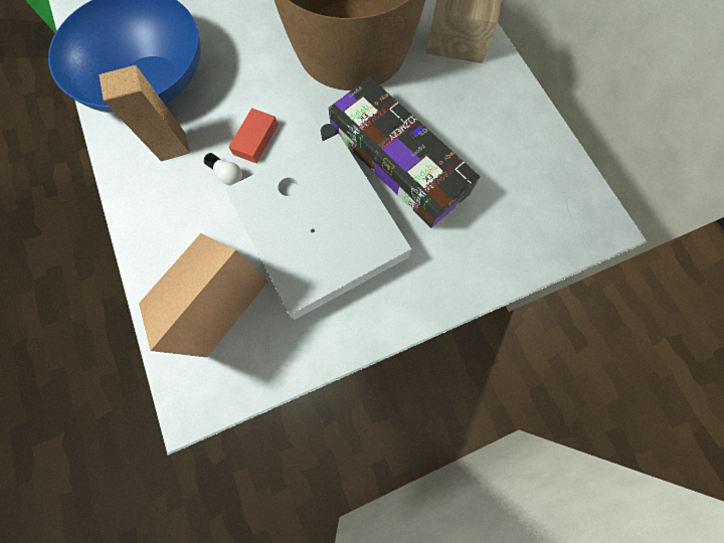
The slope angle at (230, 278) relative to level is 90°.
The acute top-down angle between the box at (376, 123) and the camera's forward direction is 41°.
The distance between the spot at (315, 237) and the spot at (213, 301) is 0.124 m.
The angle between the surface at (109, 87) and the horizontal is 0°.
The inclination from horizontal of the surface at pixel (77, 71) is 47°.
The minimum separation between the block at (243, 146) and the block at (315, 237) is 0.033 m.
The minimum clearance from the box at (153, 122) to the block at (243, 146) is 0.054 m.
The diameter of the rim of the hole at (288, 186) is 0.024 m.
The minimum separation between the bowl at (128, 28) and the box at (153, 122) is 0.007 m.
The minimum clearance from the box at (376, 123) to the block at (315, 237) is 0.008 m.
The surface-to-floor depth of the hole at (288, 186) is 0.013 m.
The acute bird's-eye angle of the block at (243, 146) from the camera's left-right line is 67°.
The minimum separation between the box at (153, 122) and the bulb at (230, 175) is 0.034 m.
